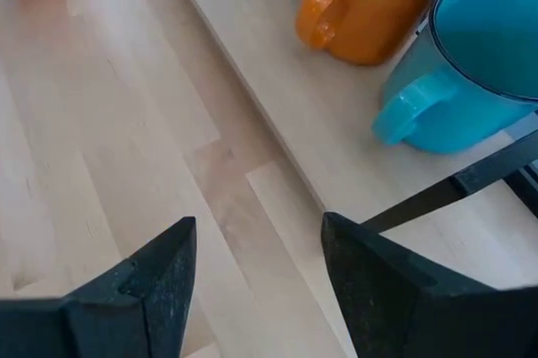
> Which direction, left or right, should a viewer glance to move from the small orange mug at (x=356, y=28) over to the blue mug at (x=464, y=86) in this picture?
right
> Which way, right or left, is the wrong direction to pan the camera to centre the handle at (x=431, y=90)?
left
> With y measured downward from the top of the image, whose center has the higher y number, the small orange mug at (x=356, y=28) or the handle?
the handle
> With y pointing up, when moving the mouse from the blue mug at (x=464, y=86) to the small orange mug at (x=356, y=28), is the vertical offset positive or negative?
positive
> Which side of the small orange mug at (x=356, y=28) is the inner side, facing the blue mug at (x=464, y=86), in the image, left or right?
right
